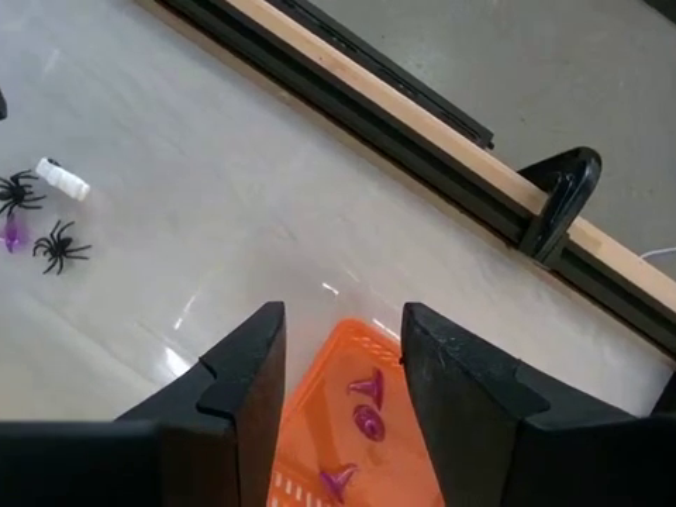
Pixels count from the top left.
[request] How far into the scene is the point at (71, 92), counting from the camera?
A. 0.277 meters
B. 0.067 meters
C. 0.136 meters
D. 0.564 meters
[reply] A.
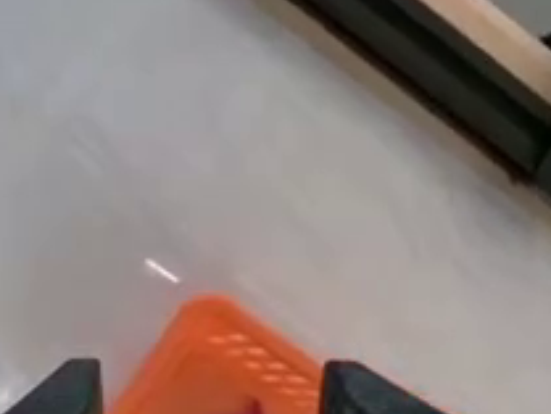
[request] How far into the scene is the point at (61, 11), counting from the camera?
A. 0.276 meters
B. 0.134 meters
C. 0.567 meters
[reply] A.
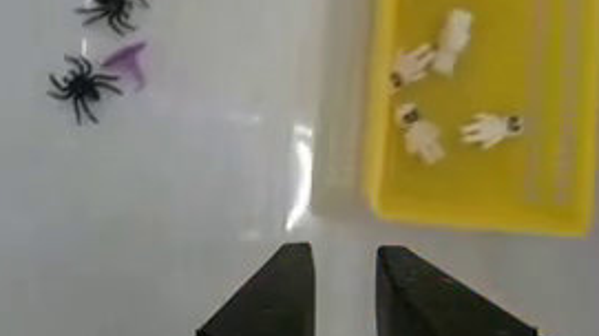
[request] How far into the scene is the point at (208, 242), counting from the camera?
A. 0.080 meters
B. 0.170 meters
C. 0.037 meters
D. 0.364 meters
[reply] D.
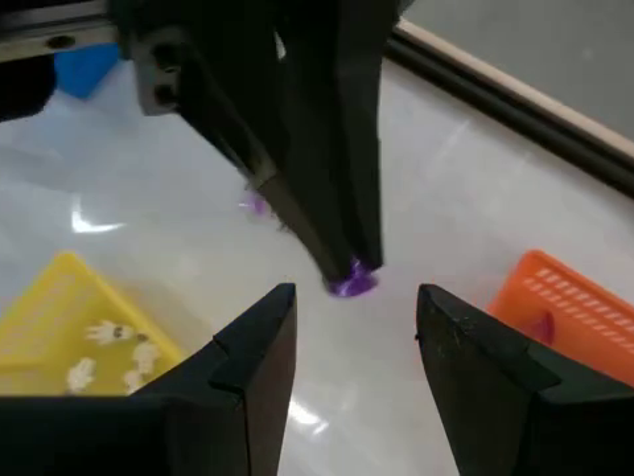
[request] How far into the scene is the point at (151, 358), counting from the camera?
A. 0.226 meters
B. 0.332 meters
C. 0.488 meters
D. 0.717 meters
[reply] B.
